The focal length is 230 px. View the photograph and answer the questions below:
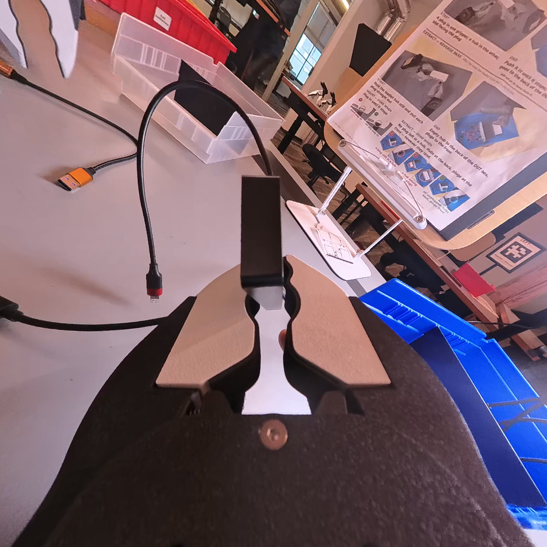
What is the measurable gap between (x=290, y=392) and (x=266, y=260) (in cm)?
20.1

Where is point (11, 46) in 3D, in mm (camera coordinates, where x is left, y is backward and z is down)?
(297, -260, -257)

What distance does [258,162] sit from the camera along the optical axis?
0.579 m

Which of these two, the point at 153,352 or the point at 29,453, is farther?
the point at 29,453

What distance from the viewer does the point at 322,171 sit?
2549 millimetres

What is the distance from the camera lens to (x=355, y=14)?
375.7 cm

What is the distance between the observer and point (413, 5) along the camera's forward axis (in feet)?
11.974

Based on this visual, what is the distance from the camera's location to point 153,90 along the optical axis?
36.2 centimetres

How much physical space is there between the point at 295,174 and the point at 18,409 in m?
0.729

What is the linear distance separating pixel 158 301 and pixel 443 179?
17.44 inches

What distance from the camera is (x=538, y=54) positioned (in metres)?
0.322

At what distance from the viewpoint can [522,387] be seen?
34.7cm

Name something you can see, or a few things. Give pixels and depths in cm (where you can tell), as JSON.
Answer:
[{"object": "clear plastic tray", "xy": [192, 118]}, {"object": "orange USB plug", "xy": [75, 177], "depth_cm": 22.3}, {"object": "black hub", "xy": [260, 230], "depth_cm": 6.4}, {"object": "stand", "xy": [383, 183], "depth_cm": 38.6}, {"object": "red-and-black plug", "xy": [153, 284], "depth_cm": 17.0}, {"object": "blue bin", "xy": [444, 370], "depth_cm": 31.9}]

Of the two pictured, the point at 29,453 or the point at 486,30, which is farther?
the point at 486,30

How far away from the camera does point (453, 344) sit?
39.2 cm

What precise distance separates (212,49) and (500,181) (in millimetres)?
882

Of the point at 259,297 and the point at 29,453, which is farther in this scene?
the point at 29,453

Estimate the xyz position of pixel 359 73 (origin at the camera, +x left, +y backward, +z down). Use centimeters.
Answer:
(-65.8, -176.4, -153.8)
